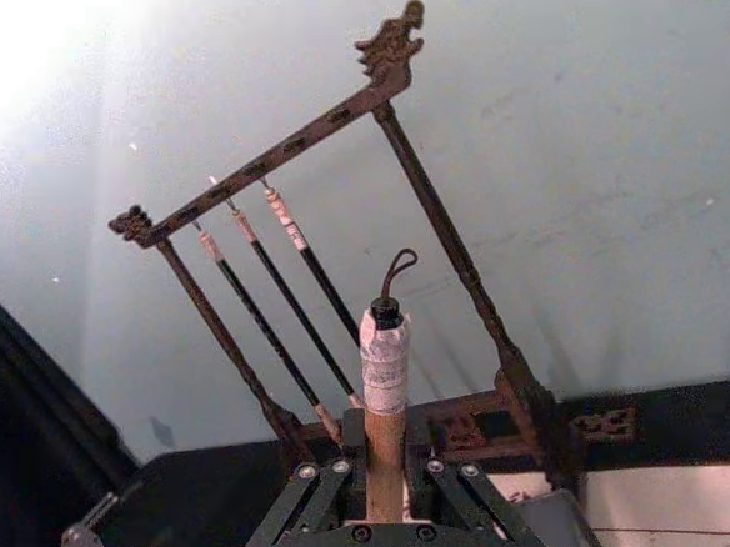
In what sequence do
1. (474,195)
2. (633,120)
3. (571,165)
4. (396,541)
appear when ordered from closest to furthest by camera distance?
(396,541)
(633,120)
(571,165)
(474,195)

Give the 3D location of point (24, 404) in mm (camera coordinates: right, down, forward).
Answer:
(-623, 239, 892)

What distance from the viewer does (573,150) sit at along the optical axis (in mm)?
374

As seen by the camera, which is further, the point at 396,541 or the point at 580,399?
the point at 580,399

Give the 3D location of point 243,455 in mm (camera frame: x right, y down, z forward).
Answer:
(-186, 278, 751)

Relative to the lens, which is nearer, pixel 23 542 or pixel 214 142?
pixel 214 142

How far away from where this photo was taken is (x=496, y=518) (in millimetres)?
118

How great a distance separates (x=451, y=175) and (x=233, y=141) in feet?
0.757

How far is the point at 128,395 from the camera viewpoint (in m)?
0.873

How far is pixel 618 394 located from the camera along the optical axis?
46.3cm

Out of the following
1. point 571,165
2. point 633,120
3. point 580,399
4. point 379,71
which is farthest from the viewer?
point 580,399

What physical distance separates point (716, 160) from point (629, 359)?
18.6 centimetres

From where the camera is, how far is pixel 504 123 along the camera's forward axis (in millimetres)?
384

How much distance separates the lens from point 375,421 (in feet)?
0.475

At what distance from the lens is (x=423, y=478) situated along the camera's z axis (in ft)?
0.455

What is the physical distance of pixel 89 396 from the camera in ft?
3.087

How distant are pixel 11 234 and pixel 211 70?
524mm

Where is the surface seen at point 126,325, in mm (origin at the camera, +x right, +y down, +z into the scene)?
(-370, 81, 760)

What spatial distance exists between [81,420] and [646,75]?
1.033 metres

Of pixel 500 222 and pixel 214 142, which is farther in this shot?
pixel 214 142

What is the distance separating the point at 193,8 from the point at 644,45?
0.376 m

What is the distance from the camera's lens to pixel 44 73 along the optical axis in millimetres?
564

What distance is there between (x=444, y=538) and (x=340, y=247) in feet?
1.395
